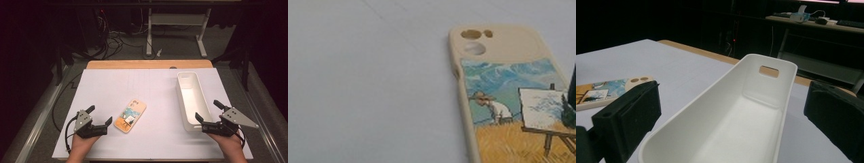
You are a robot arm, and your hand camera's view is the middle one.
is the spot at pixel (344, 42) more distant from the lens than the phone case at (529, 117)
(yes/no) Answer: Yes
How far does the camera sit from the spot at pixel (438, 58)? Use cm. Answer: 25.7 centimeters
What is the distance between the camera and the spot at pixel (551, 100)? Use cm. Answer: 20.8 centimeters
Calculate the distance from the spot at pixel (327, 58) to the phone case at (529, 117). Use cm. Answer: 17.0 centimeters
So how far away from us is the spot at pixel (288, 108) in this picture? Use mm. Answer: 207 millimeters
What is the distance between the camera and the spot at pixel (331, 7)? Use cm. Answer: 31.9 centimeters
